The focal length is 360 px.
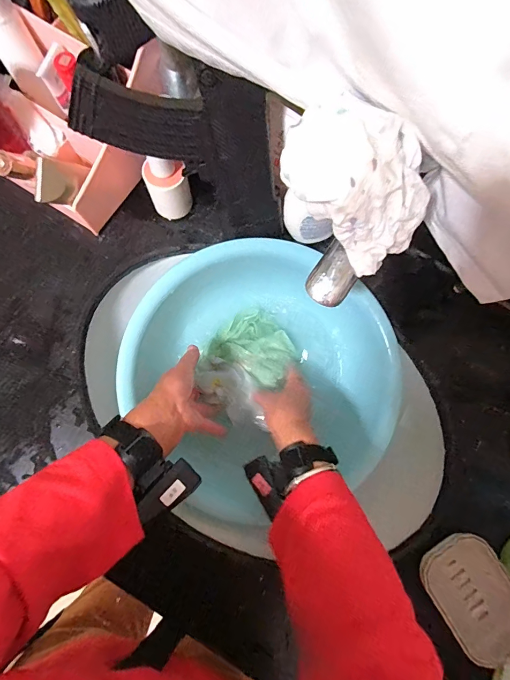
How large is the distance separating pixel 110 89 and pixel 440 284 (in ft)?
1.358

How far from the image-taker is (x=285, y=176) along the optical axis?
0.941 feet

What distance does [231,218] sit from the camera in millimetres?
448

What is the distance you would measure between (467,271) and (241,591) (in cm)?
42.6

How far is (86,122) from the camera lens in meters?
0.334

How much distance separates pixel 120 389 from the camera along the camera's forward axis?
0.440 m

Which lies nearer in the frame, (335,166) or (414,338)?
(335,166)

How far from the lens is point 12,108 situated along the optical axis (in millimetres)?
411

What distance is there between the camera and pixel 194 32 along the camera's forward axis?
260 mm

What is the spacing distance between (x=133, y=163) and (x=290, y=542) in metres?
0.468

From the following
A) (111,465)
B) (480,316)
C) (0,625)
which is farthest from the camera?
(480,316)

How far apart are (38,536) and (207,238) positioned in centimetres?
36.9

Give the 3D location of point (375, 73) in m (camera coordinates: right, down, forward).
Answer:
(0.083, -0.184, 0.250)

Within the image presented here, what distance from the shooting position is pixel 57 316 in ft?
1.510

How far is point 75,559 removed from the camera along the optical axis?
277 mm

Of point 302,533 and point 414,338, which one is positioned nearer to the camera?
point 302,533

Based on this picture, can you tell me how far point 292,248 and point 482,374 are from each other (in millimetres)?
293

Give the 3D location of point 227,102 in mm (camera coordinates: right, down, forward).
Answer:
(-24, -208, 318)

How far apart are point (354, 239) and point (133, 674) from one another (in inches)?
15.21

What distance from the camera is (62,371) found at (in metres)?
0.447

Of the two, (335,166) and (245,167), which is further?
(245,167)

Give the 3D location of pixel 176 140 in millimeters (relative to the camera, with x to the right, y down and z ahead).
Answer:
(-77, -196, 356)

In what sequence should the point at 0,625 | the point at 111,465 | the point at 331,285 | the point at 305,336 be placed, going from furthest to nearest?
the point at 305,336, the point at 331,285, the point at 111,465, the point at 0,625
